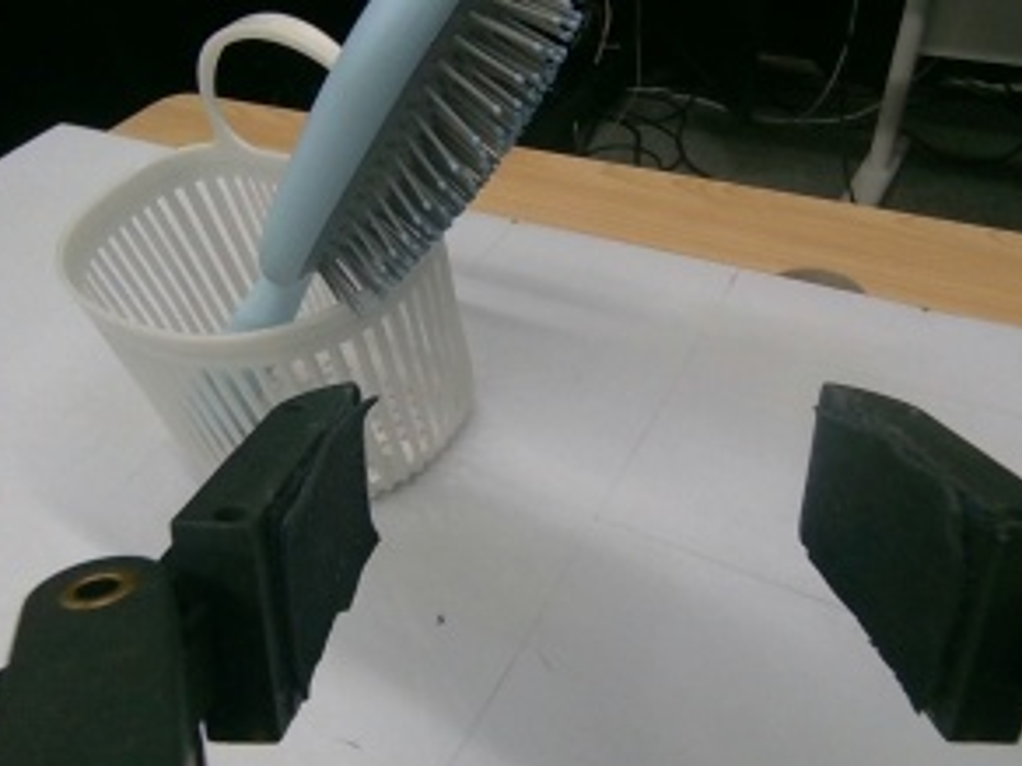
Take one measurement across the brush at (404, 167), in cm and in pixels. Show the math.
Physical size: about 4.0 cm
Edges: (310, 120), (466, 198)
Size in the image = sqrt((466 - 310)^2 + (198 - 120)^2) = 174 px
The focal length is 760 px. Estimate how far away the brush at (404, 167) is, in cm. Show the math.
Depth = focal length * physical size / size in the image = 760 * 4.0 / 174 = 17.5 cm
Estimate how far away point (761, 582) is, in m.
0.241
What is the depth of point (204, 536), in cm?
7.1
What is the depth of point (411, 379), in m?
0.255
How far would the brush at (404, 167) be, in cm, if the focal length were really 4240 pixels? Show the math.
Depth = focal length * physical size / size in the image = 4240 * 4.0 / 174 = 97.5 cm
